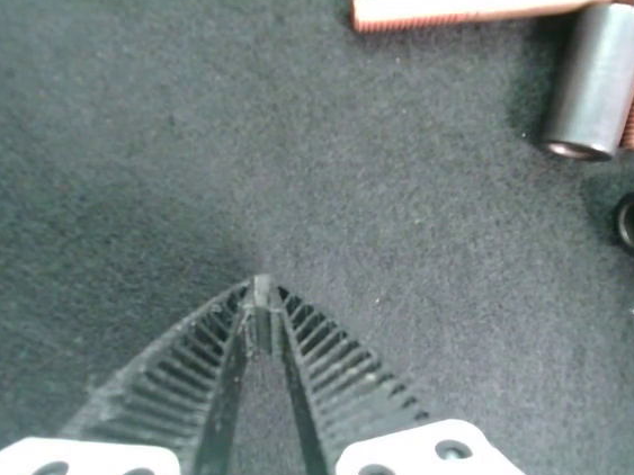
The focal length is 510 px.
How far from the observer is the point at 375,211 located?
0.165 m

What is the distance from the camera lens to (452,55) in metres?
0.161

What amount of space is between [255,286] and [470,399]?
0.090 meters

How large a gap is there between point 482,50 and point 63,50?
0.129 m

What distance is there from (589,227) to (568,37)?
62mm

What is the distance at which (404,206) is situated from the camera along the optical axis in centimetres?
16.6

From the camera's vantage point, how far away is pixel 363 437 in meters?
0.085

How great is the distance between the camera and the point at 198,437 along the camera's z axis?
8.3 centimetres

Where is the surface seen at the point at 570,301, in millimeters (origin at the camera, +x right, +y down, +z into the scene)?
(84, 21, 173)

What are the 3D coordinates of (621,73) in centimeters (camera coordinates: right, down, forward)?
(8.7, -4.7, 14.6)

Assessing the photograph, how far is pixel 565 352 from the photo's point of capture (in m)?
0.174

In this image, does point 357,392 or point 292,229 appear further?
point 292,229

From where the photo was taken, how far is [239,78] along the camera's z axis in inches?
6.10

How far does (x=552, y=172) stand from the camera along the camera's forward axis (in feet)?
0.556

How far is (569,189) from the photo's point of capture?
0.170 metres

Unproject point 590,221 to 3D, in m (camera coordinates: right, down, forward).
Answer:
(0.091, -0.005, 0.172)

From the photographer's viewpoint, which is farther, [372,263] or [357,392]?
[372,263]

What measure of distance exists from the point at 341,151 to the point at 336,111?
1.2 cm

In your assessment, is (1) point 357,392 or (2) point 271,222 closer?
(1) point 357,392

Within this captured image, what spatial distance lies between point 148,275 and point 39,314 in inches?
1.36

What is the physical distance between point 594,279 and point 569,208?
25mm
